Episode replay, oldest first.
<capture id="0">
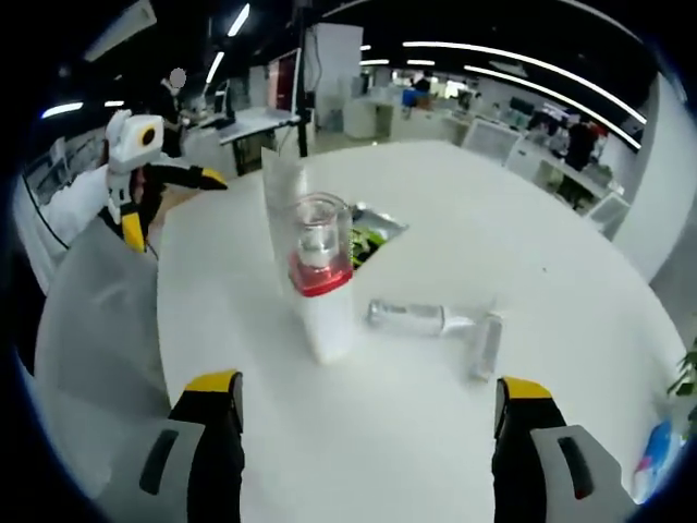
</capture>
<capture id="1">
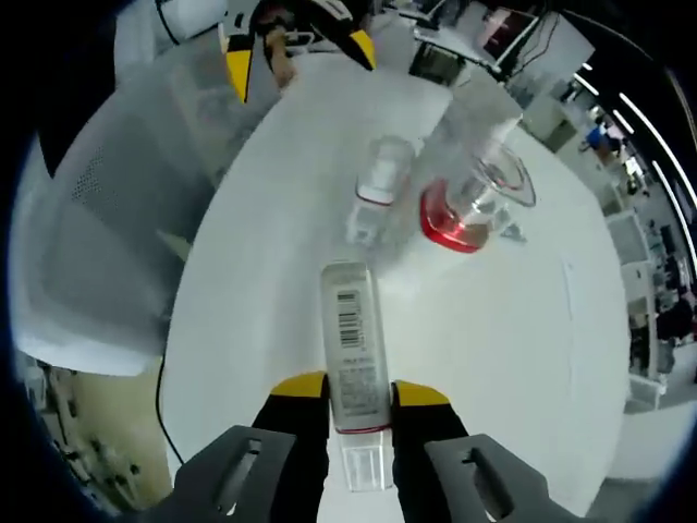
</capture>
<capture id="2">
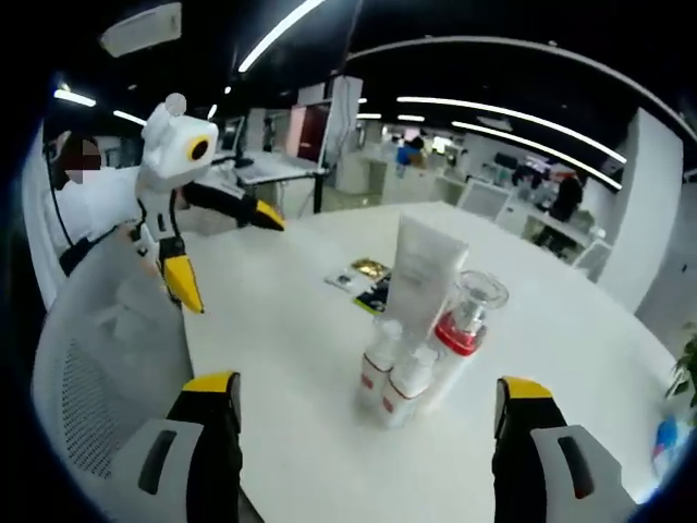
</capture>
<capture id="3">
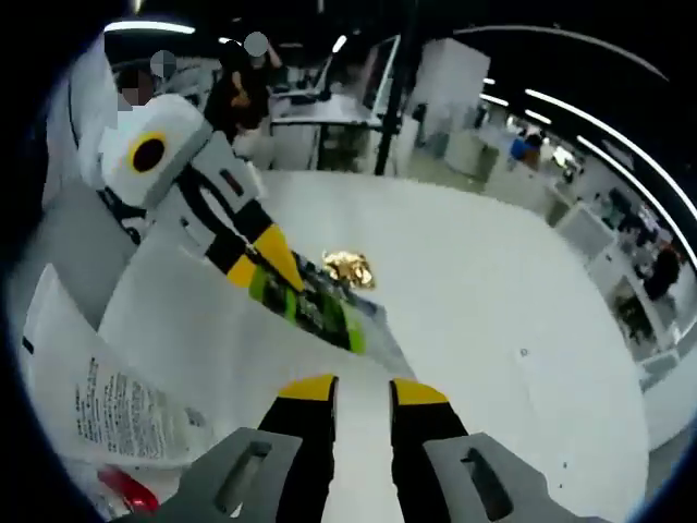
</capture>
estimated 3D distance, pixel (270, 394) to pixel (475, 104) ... 448.6 cm
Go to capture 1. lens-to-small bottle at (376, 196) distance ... 15.4 cm
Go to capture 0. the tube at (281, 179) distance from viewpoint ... 14.0 cm
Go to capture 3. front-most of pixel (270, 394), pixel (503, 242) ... Pixel (270, 394)
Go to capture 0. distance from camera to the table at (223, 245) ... 35.0 cm
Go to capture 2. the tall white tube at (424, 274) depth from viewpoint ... 17.7 cm
